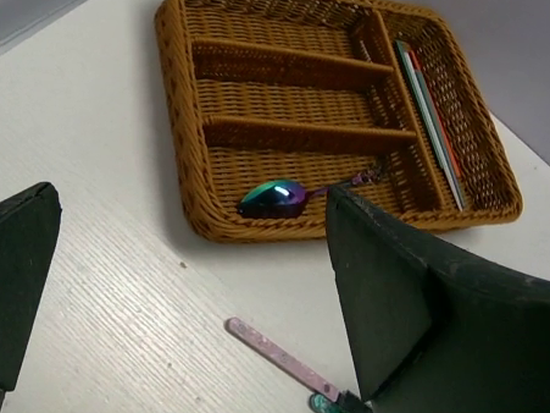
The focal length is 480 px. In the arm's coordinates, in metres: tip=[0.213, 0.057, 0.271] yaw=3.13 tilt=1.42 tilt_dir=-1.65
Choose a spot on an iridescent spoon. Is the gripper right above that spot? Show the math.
Iridescent spoon: at (278, 199)
Where the gripper would land: (60, 320)
Error right in the image ≈ 0.177 m
Error up in the image ≈ 0.114 m
Image right, in the arm's axes = (cos(yaw), sin(yaw)) = (cos(3.13), sin(3.13)) = (-1.000, 0.012)
Image up, in the arm's axes = (-sin(yaw), cos(yaw)) = (-0.012, -1.000)
Move = error right · image right + error up · image up = 0.177 · (-1.000, 0.012) + 0.114 · (-0.012, -1.000) = (-0.178, -0.112) m
Goal = tip + move = (0.213, 0.057) + (-0.178, -0.112) = (0.035, -0.055) m
Length of the move = √((-0.178)² + (-0.112)²) = 0.210 m
Lined up (within 0.02 m)? 0.210 ≥ 0.02, so no
